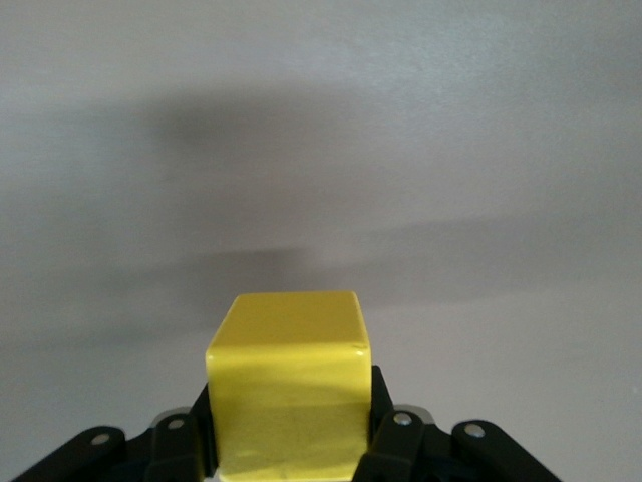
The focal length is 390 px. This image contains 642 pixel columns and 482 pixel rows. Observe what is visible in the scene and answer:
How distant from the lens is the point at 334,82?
20.0 centimetres

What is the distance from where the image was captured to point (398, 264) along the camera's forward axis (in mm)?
234

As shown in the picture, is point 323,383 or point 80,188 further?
point 80,188

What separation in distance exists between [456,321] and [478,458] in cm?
15.9

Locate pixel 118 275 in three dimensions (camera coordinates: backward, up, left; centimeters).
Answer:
(-23.4, -2.0, 12.4)

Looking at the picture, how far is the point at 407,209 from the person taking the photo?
223 mm

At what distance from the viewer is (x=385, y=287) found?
0.785 feet

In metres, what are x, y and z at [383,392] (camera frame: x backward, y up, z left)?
(-0.133, -0.051, -0.021)

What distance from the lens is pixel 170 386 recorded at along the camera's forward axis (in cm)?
26.2

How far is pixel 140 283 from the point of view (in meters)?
0.24

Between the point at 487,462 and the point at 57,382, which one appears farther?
the point at 57,382

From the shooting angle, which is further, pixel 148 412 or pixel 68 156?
pixel 148 412

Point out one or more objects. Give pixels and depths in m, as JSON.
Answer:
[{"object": "block", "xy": [290, 382], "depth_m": 0.116}]

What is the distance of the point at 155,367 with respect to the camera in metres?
0.26

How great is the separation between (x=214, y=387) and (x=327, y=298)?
53 mm

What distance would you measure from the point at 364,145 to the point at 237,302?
0.11 meters

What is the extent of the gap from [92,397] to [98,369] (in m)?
0.03

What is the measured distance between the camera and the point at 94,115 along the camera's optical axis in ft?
0.67
